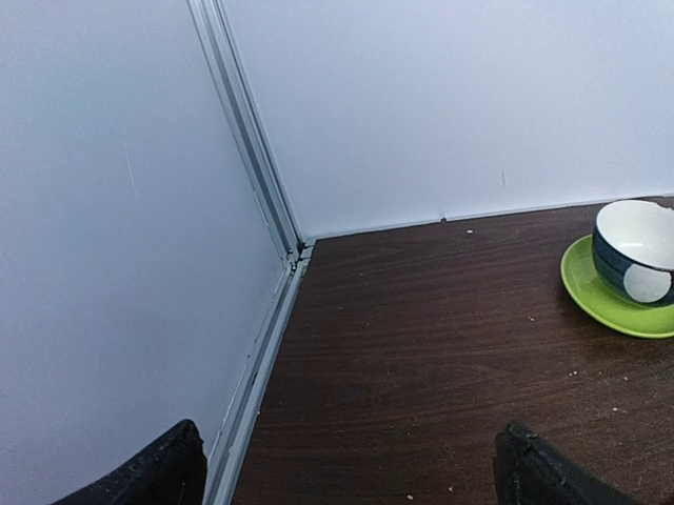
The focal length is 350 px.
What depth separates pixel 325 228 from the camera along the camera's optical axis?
509 mm

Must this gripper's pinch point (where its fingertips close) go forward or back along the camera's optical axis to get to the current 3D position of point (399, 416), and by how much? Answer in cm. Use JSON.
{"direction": "forward", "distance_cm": 14.6}

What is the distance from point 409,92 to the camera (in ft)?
1.274

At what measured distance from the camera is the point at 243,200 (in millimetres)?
408

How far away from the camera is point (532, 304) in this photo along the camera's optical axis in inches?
11.45

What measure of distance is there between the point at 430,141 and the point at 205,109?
27.1cm

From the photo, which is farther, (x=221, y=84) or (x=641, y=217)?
(x=221, y=84)

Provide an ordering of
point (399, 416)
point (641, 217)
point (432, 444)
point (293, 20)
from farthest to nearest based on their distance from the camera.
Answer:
1. point (293, 20)
2. point (641, 217)
3. point (399, 416)
4. point (432, 444)

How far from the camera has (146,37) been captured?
0.806ft

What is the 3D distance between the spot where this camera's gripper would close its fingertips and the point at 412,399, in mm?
170

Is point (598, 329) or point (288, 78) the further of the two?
point (288, 78)

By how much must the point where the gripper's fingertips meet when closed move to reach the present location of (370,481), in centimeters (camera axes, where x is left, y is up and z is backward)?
(-1.5, -9.0, -10.9)

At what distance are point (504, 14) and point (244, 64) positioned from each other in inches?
12.76

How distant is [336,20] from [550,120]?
0.292 metres

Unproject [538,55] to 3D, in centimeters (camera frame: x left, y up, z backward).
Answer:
(-23.5, 25.3, -33.6)

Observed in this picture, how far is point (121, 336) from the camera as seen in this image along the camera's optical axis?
0.203 m

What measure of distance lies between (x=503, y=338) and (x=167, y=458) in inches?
10.45

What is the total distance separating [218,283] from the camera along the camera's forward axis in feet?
1.085

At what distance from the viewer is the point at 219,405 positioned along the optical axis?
0.288 meters

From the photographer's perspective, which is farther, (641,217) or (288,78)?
(288,78)

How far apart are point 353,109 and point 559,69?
27.1 cm

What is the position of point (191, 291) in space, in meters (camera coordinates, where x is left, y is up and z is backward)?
(0.135, -0.025, -0.289)

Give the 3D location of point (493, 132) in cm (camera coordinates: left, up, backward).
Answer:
(-18.6, 16.5, -40.0)

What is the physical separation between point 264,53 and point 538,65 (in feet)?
1.108

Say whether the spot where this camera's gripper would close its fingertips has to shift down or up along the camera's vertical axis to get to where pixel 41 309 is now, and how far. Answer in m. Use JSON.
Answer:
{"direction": "up", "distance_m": 0.027}

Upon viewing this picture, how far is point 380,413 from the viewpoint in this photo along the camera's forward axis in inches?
9.66

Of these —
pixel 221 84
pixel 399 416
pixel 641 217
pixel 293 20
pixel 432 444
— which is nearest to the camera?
pixel 432 444
